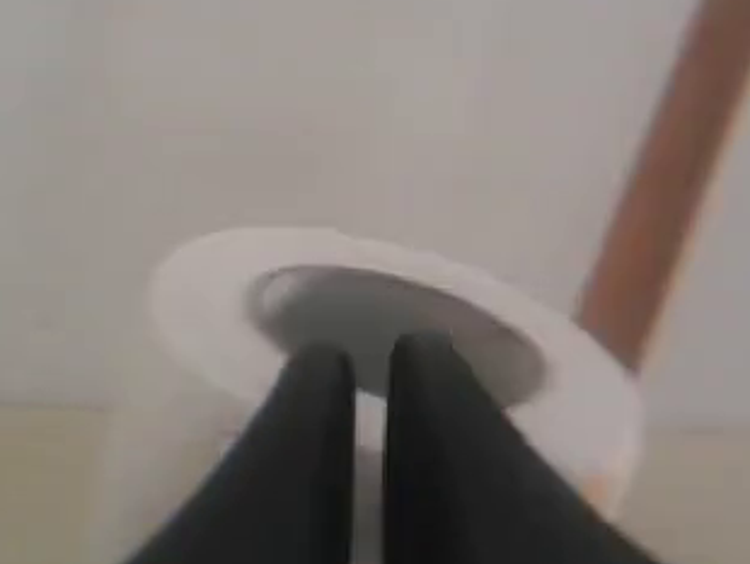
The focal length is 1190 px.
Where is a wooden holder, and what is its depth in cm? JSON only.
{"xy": [690, 141], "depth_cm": 34.7}
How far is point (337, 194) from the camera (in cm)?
62.7
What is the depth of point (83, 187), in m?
0.58
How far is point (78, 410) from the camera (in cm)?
62.2
